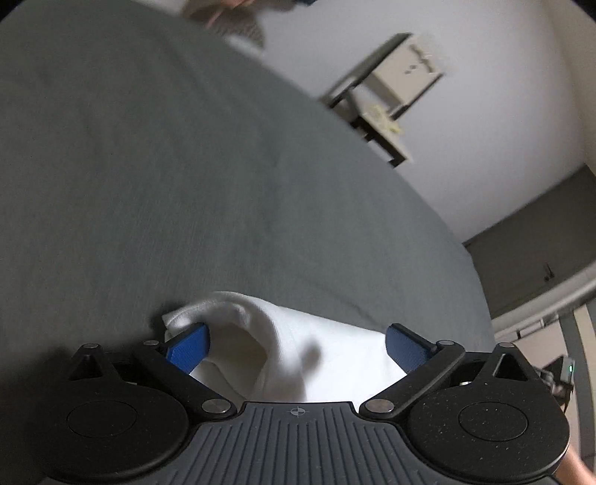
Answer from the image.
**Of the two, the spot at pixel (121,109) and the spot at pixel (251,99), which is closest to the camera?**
The spot at pixel (121,109).

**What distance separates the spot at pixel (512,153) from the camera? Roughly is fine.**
Approx. 1688 mm.

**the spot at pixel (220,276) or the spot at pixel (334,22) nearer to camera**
The spot at pixel (220,276).

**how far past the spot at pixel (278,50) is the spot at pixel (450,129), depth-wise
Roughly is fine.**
Approx. 360 mm.

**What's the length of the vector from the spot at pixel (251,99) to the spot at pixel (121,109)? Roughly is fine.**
Approx. 175 mm.

